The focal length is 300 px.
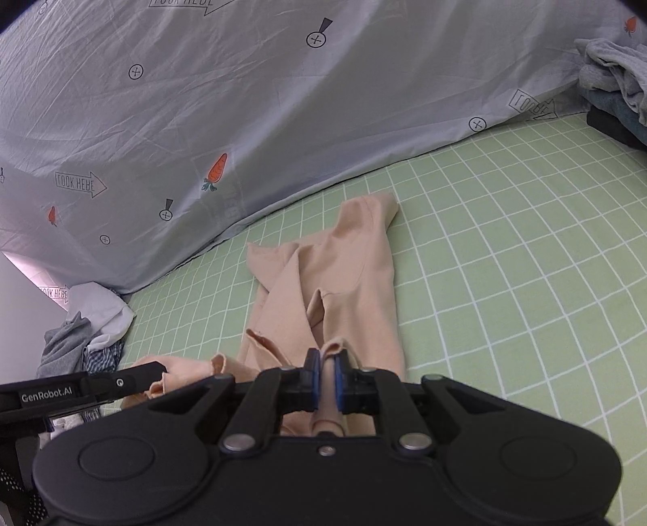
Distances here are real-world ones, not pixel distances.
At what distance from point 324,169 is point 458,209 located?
0.806 feet

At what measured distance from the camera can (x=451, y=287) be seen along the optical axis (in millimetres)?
274

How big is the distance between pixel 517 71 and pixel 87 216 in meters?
0.854

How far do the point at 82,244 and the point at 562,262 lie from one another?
2.885 feet

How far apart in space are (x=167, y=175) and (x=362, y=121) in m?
0.347

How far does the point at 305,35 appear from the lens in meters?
0.325

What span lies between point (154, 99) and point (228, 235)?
0.295 meters

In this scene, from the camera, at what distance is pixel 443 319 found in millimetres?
257

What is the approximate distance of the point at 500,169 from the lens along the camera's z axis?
343mm

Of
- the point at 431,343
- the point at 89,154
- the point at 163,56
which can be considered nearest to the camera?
the point at 431,343

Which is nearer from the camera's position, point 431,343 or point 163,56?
point 431,343

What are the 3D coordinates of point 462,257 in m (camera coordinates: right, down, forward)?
(0.137, -0.024, 0.289)

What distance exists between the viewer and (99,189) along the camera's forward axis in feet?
1.438

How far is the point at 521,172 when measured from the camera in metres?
0.320

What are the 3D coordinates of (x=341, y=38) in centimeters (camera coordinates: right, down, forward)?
(1.6, -34.4, 32.6)

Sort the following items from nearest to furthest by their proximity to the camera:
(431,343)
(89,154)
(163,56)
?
(431,343) → (163,56) → (89,154)

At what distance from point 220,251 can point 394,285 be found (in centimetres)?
36.1

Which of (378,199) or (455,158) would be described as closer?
(378,199)

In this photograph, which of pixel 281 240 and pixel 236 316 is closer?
pixel 236 316

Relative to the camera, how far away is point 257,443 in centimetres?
5.4

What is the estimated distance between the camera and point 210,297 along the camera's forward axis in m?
0.453

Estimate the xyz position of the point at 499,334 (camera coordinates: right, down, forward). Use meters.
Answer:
(0.142, 0.046, 0.222)

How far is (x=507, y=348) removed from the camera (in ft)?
0.693
